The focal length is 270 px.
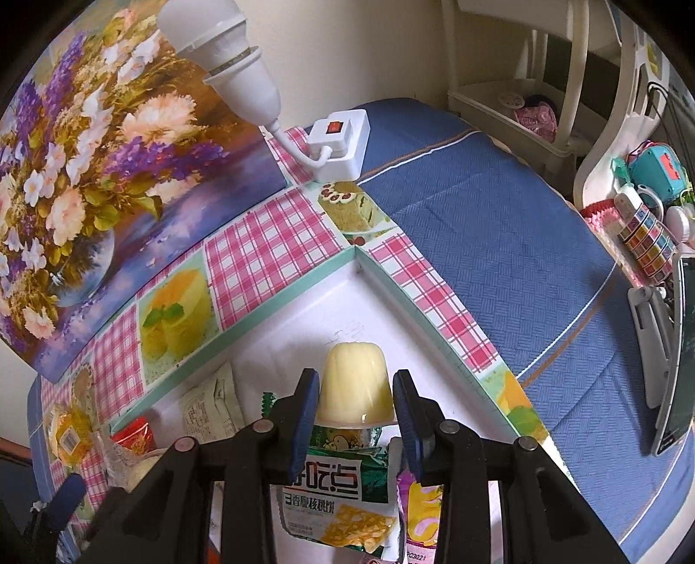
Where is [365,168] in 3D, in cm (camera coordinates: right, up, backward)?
(1.4, 14.4, -25.4)

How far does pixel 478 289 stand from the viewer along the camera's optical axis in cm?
17.9

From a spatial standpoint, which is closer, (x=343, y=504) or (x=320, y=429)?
(x=343, y=504)

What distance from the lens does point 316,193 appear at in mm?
251

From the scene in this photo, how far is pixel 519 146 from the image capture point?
263mm

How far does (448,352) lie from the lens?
14.2 centimetres

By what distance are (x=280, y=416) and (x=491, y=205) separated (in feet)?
0.764

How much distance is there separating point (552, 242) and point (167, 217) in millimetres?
377

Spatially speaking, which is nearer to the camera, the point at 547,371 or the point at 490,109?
the point at 547,371

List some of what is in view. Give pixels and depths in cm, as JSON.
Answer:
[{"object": "box", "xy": [289, 336], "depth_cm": 19.0}]

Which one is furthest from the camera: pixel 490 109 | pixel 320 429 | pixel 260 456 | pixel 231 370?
pixel 490 109

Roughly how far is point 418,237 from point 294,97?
0.908 feet

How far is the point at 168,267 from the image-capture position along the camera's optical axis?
0.261 m

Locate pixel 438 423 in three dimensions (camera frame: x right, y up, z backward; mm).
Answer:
(28, -39, -78)

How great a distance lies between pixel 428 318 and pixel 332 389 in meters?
0.069

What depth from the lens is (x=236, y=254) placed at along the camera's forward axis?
23.9 centimetres

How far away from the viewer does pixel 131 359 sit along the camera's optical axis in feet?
0.718

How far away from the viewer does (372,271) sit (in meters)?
0.179
